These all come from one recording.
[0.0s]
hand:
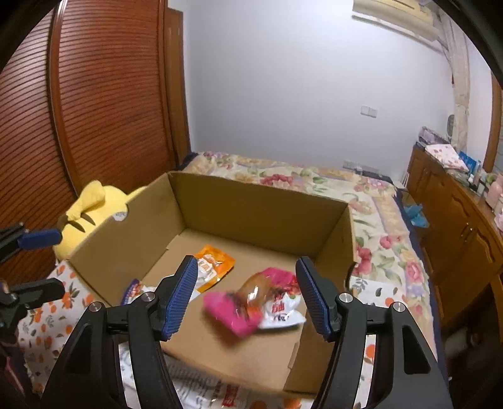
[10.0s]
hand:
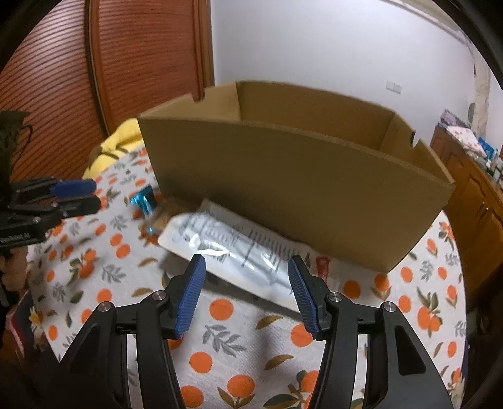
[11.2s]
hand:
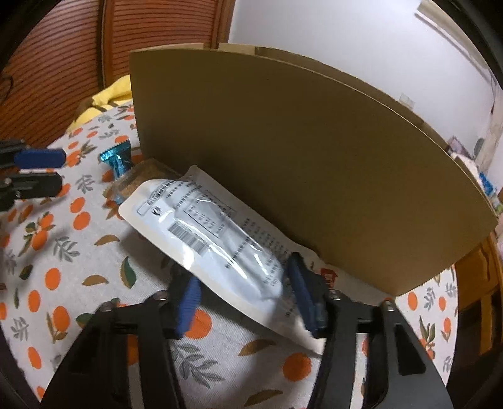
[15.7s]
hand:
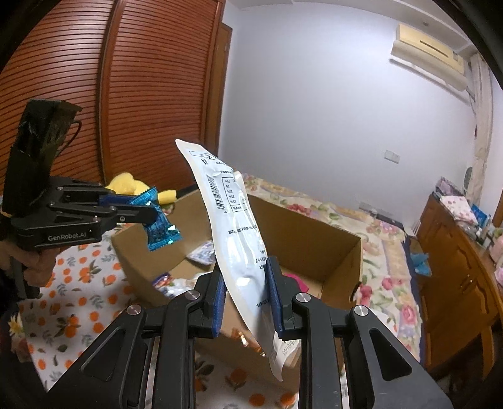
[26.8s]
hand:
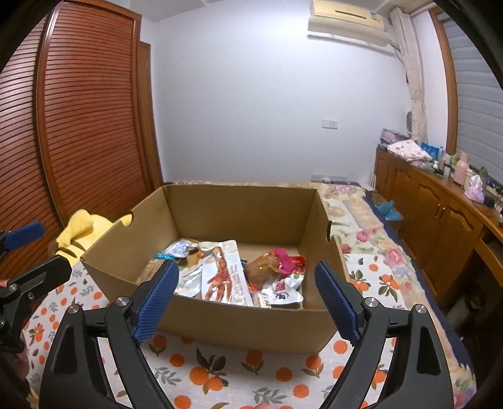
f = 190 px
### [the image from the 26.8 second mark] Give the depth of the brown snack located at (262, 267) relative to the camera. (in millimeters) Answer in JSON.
{"value_mm": 286}

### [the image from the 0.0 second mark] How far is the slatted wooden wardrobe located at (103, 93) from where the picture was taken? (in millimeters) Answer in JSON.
{"value_mm": 589}

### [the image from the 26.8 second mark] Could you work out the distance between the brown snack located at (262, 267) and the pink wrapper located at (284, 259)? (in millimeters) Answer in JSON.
{"value_mm": 37}

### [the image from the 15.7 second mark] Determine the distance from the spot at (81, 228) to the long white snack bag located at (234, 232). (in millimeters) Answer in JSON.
{"value_mm": 110}

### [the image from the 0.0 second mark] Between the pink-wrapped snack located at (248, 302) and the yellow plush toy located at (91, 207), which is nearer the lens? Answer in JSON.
{"value": "pink-wrapped snack"}

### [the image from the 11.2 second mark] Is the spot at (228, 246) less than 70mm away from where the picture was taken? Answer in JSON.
{"value": false}

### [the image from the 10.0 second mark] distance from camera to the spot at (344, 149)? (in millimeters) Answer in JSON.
{"value_mm": 106}

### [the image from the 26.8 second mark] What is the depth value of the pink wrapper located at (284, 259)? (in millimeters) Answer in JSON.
{"value_mm": 292}

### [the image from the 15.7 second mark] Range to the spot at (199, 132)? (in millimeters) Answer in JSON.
{"value_mm": 1188}

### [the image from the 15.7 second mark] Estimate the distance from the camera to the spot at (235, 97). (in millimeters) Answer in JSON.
{"value_mm": 1973}

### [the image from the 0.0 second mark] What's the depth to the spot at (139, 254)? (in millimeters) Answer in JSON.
{"value_mm": 275}

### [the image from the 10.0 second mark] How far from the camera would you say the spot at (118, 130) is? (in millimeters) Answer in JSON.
{"value_mm": 545}

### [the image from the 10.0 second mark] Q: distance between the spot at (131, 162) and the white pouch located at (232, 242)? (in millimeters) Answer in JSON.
{"value_mm": 317}

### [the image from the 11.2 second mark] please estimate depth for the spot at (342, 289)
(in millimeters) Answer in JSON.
{"value_mm": 131}

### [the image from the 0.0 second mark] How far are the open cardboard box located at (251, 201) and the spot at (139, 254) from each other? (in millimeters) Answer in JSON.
{"value_mm": 202}

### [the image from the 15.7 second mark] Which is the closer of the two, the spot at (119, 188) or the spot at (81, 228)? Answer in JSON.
{"value": "spot at (81, 228)"}

